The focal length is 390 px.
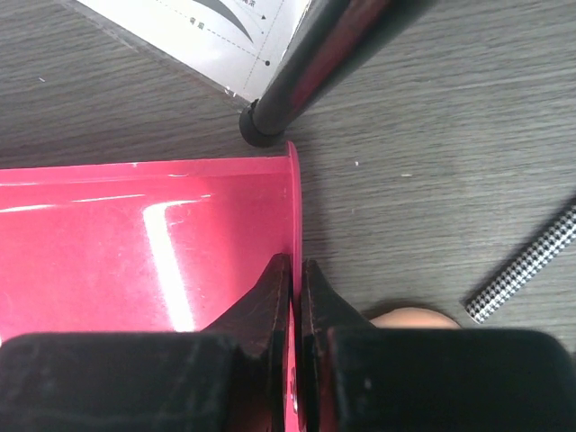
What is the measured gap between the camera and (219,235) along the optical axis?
16.0 cm

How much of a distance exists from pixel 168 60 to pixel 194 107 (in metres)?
0.023

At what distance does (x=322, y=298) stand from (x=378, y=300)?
87 millimetres

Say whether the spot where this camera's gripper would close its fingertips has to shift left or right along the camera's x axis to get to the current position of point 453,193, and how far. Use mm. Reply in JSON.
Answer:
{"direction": "right", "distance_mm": 67}

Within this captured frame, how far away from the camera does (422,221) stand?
167 mm

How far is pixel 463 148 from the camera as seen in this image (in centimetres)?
15.8

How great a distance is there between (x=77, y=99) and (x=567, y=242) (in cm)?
22.3

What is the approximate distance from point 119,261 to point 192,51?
0.095 metres

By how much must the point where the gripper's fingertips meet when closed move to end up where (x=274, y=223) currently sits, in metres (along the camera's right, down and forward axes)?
(-0.008, -0.017, 0.007)

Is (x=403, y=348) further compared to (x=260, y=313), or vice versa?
(x=260, y=313)

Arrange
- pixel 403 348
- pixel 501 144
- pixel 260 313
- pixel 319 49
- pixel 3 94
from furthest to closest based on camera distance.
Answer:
pixel 3 94 → pixel 501 144 → pixel 260 313 → pixel 319 49 → pixel 403 348

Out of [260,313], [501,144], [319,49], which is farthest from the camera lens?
[501,144]

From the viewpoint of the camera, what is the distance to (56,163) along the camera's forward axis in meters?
0.196

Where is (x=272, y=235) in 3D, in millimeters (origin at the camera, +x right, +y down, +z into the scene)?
(-6, 8, 158)

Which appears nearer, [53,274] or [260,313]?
[260,313]

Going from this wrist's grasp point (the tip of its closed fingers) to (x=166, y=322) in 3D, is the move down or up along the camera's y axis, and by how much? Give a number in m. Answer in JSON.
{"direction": "down", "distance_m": 0.027}

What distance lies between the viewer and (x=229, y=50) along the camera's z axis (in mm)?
166

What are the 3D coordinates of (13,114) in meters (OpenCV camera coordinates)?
(-0.134, -0.050, 0.195)

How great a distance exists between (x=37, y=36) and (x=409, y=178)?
0.181m

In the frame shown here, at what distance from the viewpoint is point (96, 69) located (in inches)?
7.15

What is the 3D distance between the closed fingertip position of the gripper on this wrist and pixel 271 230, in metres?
0.019

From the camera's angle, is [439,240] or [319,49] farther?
[439,240]

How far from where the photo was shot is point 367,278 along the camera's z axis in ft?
0.582

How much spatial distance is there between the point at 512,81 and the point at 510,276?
79 millimetres

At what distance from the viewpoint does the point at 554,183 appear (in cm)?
15.4

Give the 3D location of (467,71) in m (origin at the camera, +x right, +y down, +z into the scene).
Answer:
(0.071, -0.057, 0.152)

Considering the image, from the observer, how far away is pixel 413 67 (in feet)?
0.509
